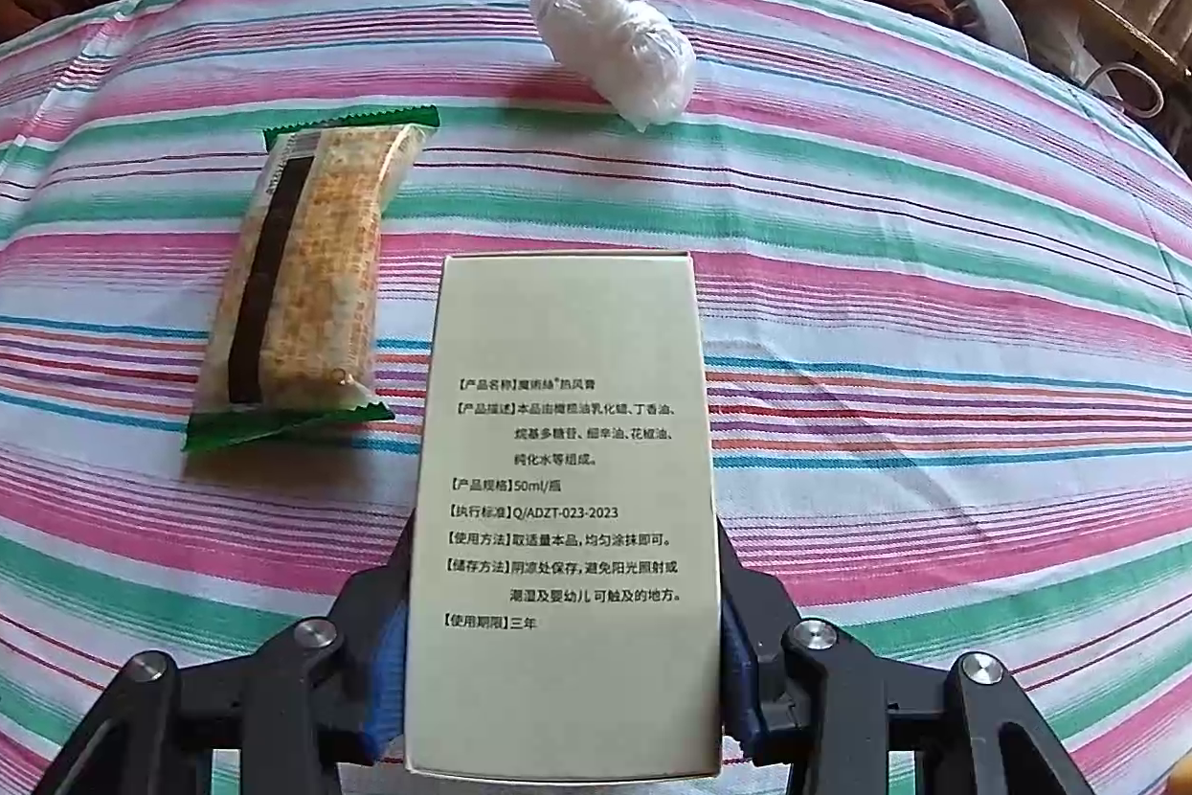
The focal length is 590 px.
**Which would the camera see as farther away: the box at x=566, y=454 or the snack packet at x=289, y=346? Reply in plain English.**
the snack packet

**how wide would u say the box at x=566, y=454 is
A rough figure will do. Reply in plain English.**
Maybe 0.05 m.

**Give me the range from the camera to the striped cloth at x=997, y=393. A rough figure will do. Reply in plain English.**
Somewhere near 0.18 m.

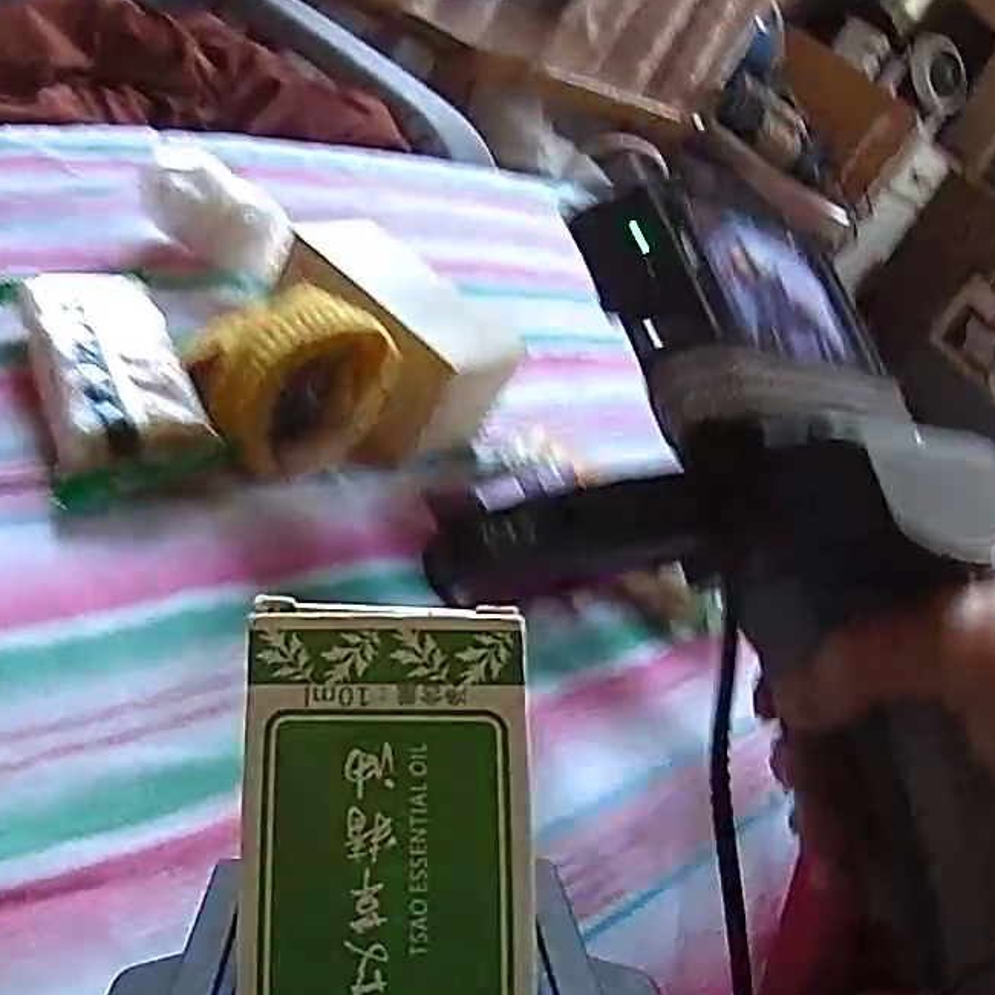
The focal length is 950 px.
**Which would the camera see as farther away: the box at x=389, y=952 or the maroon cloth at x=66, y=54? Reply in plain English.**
the maroon cloth

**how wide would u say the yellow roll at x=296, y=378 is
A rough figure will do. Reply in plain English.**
Maybe 0.06 m.

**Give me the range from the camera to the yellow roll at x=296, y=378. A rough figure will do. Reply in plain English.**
Somewhere near 0.29 m.

